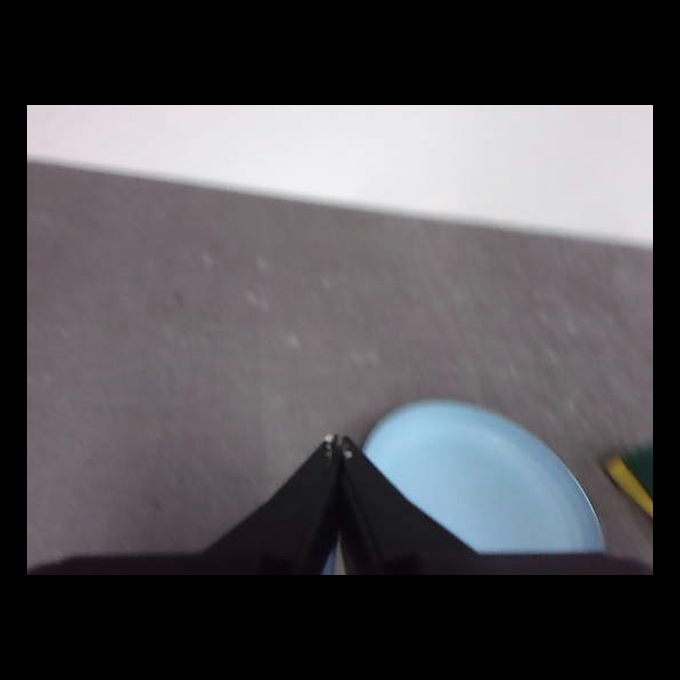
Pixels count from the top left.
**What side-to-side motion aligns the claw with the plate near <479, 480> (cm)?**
12.4 centimetres right

